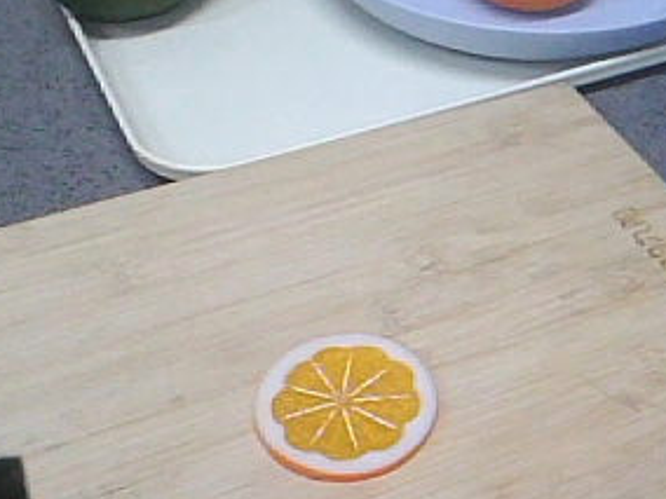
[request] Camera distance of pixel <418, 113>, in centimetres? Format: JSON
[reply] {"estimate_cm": 49.7}
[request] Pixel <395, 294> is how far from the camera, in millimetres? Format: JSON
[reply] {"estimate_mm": 400}
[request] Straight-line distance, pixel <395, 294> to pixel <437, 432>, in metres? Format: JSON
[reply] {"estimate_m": 0.063}
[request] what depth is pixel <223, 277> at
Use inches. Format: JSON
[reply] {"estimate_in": 16.1}
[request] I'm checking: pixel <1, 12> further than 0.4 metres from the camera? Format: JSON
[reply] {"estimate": true}
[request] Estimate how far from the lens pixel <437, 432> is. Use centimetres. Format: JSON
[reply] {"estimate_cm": 35.3}
